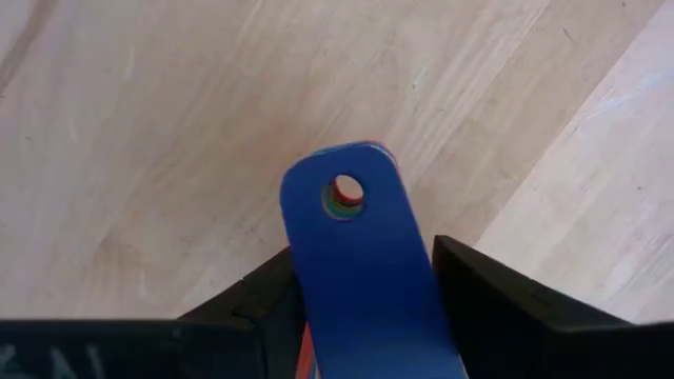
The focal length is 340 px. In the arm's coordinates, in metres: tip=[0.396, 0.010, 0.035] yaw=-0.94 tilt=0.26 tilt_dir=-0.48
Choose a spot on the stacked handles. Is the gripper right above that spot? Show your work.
Stacked handles: pixel (362, 305)
Where the gripper would land: (371, 249)
Error right in the image ~ -0.012 m
Error up in the image ~ 0.000 m
Image right, in the arm's axes = (cos(yaw), sin(yaw)) = (cos(-0.94), sin(-0.94)) = (0.590, -0.808)
Image up, in the arm's axes = (-sin(yaw), cos(yaw)) = (0.808, 0.590)
Move = error right * image right + error up * image up = -0.012 * (0.590, -0.808) + 0.000 * (0.808, 0.590) = (-0.007, 0.010) m
Target = tip + move = (0.396, 0.010) + (-0.007, 0.010) = (0.389, 0.020) m
Distance to move = sqrt((-0.007)**2 + 0.010**2) = 0.012 m
Lined up (within 0.02 m)? 0.012 < 0.02, so yes
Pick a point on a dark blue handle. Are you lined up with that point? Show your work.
Dark blue handle: pixel (358, 242)
Where the gripper would land: (371, 249)
Error right in the image ~ -0.012 m
Error up in the image ~ 0.015 m
Image right, in the arm's axes = (cos(yaw), sin(yaw)) = (cos(-0.94), sin(-0.94)) = (0.590, -0.808)
Image up, in the arm's axes = (-sin(yaw), cos(yaw)) = (0.808, 0.590)
Move = error right * image right + error up * image up = -0.012 * (0.590, -0.808) + 0.015 * (0.808, 0.590) = (0.005, 0.019) m
Target = tip + move = (0.396, 0.010) + (0.005, 0.019) = (0.401, 0.029) m
Distance to move = sqrt(0.005**2 + 0.019**2) = 0.01965 m
Lined up (within 0.02 m)? 0.01965 < 0.02, so yes
